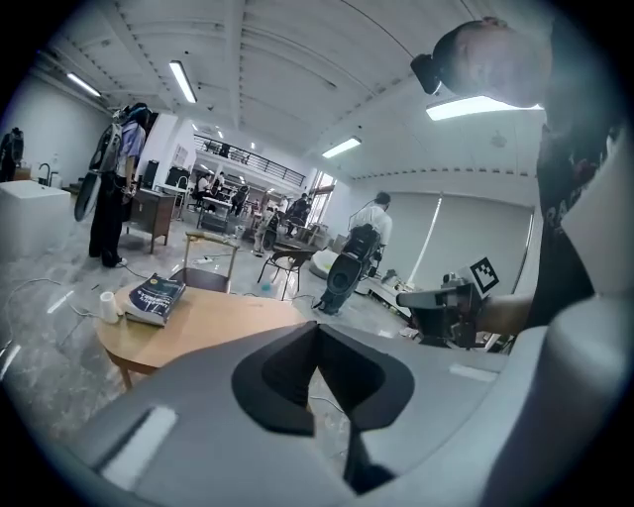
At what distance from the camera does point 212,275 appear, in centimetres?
97.3
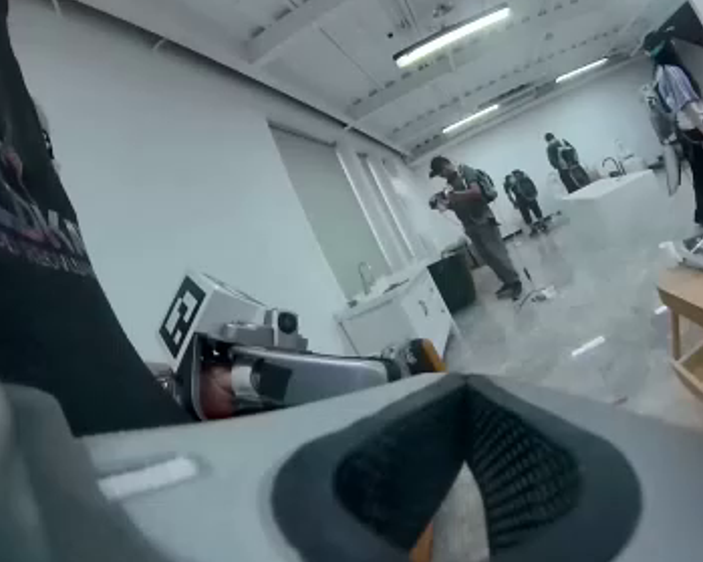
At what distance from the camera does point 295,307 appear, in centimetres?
197.0
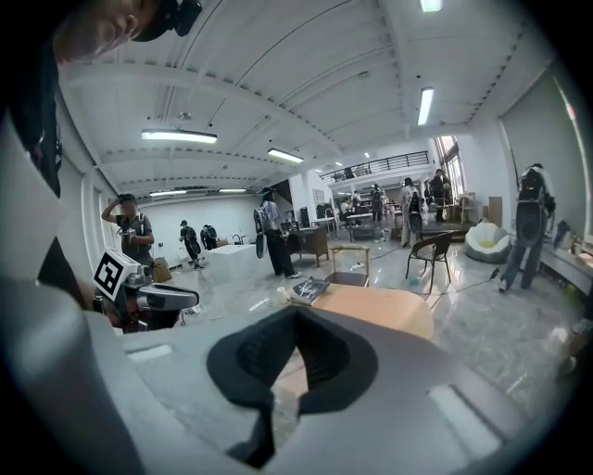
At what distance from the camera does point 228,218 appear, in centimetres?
547.4
